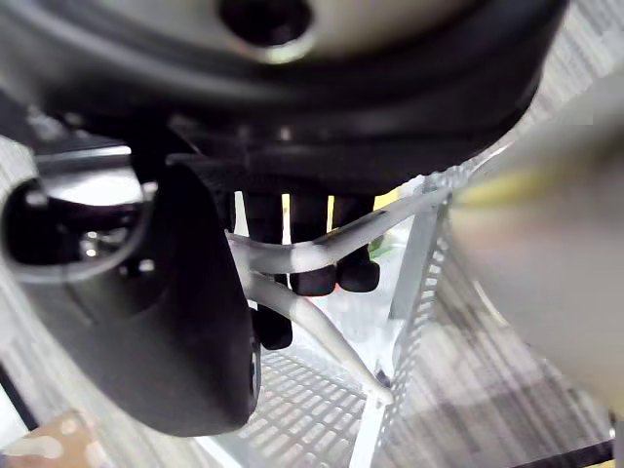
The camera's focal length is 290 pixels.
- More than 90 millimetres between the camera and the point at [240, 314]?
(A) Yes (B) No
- (B)
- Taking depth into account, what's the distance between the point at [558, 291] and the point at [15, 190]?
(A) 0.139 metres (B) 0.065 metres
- (A)
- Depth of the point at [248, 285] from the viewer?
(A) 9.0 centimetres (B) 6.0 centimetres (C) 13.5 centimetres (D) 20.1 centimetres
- (A)
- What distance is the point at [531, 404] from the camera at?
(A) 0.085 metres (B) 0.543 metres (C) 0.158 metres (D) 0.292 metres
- (B)
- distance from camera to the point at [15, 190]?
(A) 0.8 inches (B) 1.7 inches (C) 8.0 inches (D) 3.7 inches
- (B)
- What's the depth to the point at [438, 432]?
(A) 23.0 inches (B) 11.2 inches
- (A)
